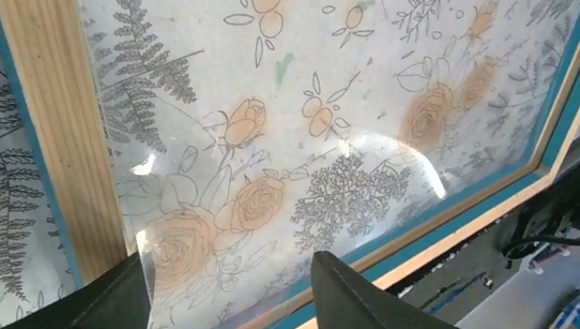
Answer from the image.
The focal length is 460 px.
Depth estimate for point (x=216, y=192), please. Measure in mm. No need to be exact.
174 millimetres

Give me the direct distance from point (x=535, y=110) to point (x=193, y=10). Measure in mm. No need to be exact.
275 millimetres

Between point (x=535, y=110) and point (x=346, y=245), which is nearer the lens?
point (x=346, y=245)

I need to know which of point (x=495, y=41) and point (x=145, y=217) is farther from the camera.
point (x=495, y=41)

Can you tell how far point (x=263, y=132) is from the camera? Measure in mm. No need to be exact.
176 millimetres

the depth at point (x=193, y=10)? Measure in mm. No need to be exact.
136 millimetres

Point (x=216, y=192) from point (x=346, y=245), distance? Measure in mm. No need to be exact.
106 millimetres

